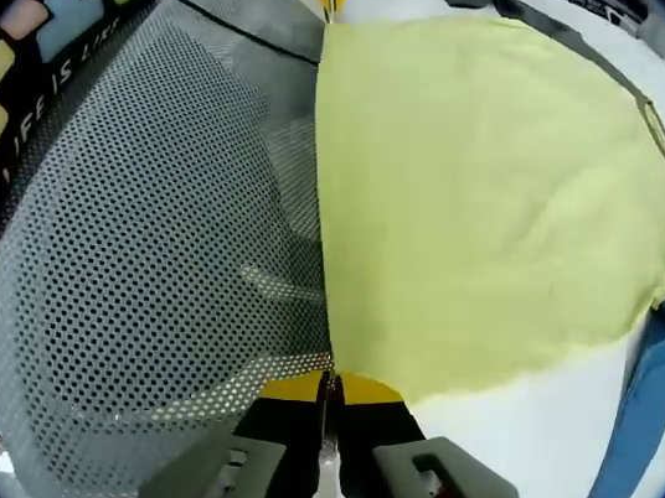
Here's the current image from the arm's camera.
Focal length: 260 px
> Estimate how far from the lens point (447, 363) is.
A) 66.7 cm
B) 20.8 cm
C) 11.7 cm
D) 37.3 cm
C
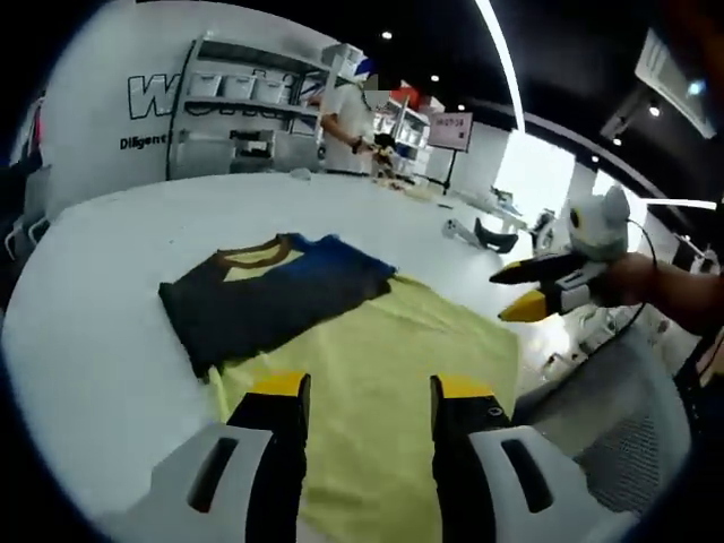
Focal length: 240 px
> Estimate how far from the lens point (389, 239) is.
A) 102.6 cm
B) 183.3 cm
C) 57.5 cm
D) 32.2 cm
C
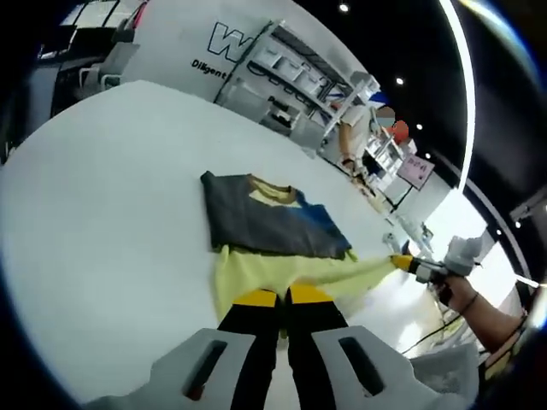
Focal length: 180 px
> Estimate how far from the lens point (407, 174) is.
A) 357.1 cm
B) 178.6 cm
B
